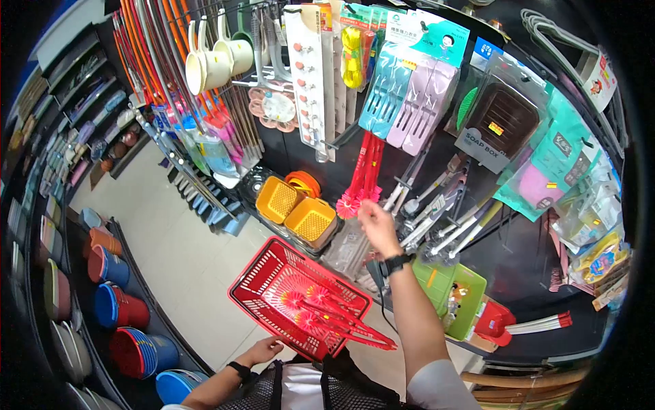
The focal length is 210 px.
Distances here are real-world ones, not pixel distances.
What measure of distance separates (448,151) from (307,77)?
0.577m

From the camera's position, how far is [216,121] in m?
1.069

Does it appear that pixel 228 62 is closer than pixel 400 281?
No

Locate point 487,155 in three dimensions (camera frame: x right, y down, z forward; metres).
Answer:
(0.262, -0.062, 0.242)

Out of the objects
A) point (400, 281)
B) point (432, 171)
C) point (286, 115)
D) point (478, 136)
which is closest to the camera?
point (478, 136)

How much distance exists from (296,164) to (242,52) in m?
0.886

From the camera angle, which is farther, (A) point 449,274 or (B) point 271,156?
(B) point 271,156

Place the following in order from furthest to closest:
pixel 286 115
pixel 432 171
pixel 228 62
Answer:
1. pixel 286 115
2. pixel 432 171
3. pixel 228 62

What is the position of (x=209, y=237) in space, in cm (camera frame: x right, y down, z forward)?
(-98.3, 37.9, 169.4)

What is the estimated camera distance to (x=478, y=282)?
96.8cm

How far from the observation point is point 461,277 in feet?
3.764

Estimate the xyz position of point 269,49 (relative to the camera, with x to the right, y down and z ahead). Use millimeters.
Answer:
(-118, -354, 412)

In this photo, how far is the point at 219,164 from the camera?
1291mm

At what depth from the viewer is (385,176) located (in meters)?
0.972

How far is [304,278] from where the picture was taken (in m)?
0.961

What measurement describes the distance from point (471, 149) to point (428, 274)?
2.990 feet

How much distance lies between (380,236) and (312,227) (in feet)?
2.547

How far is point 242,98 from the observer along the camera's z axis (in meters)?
0.907

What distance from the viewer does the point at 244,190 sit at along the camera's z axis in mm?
1423

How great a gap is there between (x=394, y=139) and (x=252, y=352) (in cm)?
59.8

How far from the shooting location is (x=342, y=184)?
1332mm

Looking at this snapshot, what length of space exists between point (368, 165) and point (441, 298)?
881mm
